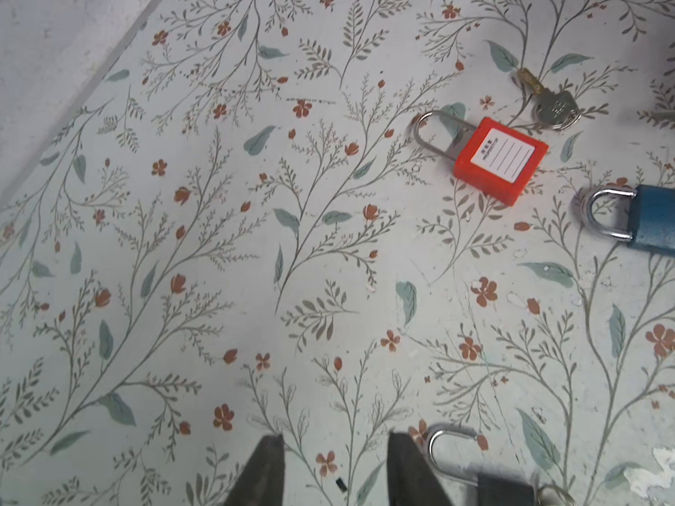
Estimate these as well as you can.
In the wrist image, what vertical offset does the blue padlock seen at 671,216 have from the end effector's pointing axis? 0.9 centimetres up
Compute the distance between the fingertips and the red padlock seen at 498,160. 20.6 centimetres
In the image, to point at the small key seen at 556,110, up or down for the end effector? up
Does aligning the hand with the small key seen at 556,110 involve moving right? yes
which way to nudge the arm for the blue padlock seen at 671,216, left or right right
if the hand moves 30 centimetres straight ahead, does it still fall short of the blue padlock seen at 671,216 no
